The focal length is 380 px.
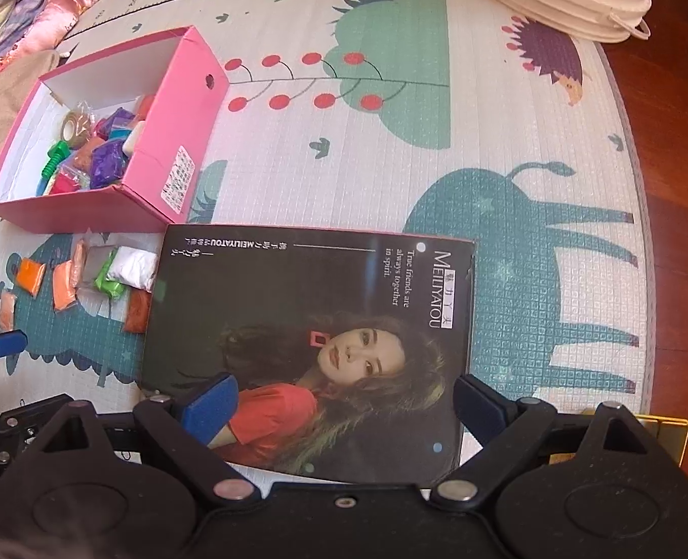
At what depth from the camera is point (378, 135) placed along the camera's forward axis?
0.369m

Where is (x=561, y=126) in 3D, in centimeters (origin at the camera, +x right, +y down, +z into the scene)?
(24.6, -17.6, 35.2)

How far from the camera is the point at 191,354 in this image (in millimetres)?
301

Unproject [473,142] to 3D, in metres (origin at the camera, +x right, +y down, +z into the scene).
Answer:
(0.134, -0.143, 0.357)

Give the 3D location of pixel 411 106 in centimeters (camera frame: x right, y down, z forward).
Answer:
(7.3, -18.8, 37.4)

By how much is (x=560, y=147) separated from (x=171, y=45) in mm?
447

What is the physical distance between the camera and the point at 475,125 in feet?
1.186

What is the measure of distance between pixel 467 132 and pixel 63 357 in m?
0.524

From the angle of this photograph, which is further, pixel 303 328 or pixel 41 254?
pixel 41 254

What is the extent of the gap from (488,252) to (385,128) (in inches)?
6.54

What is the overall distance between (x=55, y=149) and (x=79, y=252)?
0.529ft

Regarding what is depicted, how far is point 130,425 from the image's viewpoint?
8.0 cm

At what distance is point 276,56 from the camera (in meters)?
0.415

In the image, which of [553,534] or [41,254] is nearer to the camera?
[553,534]

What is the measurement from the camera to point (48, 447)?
0.194ft

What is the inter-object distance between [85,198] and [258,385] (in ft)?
0.757

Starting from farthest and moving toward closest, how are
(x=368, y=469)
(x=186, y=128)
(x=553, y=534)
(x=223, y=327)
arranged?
1. (x=186, y=128)
2. (x=223, y=327)
3. (x=368, y=469)
4. (x=553, y=534)

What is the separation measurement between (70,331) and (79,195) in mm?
182

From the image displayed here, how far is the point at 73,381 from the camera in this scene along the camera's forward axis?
34.2cm

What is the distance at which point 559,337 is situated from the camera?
30.3cm

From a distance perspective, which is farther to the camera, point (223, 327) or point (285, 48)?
point (285, 48)

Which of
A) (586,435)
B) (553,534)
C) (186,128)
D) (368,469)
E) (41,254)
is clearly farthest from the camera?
(41,254)

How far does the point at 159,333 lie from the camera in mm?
308
